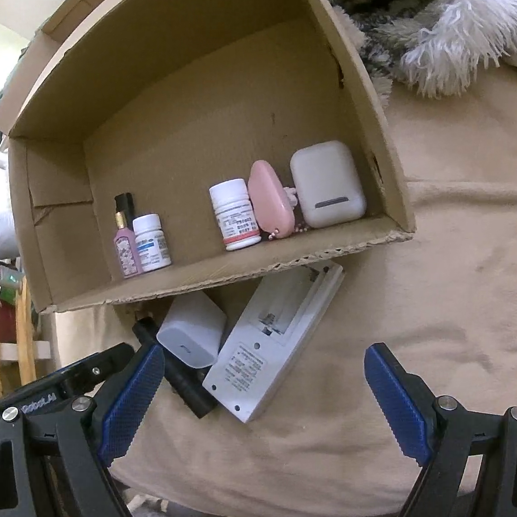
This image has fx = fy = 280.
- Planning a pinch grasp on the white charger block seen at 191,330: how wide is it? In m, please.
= 0.041
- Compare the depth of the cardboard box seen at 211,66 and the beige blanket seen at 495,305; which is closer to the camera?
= beige blanket
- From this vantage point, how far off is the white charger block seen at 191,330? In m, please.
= 0.174
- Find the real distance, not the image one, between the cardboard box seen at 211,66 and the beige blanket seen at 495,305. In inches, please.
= 10.9
